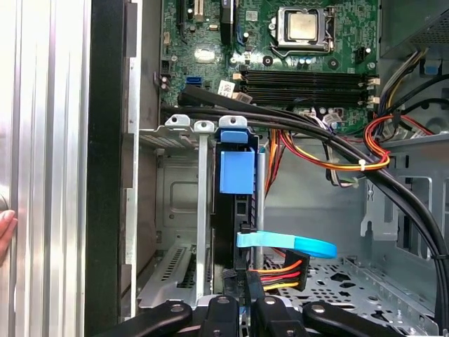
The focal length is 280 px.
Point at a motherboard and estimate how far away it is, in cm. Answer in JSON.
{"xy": [271, 53], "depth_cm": 31.1}
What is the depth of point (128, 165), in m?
0.160
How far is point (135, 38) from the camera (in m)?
0.160
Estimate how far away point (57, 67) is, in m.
0.323
